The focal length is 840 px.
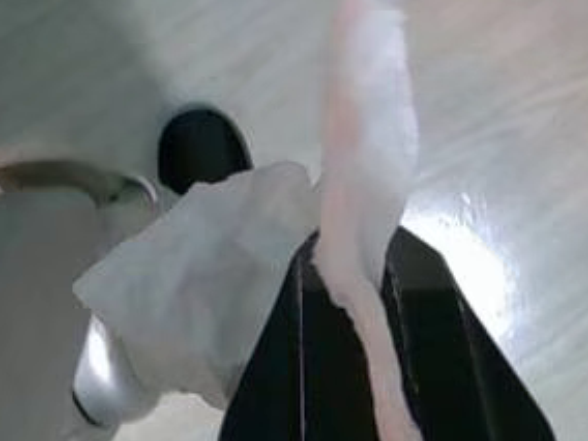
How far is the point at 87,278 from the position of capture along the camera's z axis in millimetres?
131

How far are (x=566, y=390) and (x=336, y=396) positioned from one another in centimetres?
62.9

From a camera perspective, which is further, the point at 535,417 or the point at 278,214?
the point at 278,214

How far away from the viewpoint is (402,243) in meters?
0.087

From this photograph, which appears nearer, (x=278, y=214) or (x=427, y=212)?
(x=278, y=214)

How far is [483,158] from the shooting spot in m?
0.625

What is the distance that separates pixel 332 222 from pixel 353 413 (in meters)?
0.020

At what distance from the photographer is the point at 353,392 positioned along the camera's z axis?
0.243ft

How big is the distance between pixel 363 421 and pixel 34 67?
57.6cm

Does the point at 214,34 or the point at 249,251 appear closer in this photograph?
the point at 249,251

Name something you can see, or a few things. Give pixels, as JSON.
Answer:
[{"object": "pale pink tissue scrap", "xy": [365, 112]}]

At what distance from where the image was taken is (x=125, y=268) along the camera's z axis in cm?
12.9

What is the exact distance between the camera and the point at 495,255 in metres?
0.634

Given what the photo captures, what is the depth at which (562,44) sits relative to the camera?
613mm

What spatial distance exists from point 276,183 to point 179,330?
0.086 feet

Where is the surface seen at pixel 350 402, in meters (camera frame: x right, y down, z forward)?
(0.005, 0.015, 0.073)

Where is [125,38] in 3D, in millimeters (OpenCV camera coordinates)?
(-123, -133, 600)

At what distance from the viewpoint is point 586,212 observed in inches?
24.83
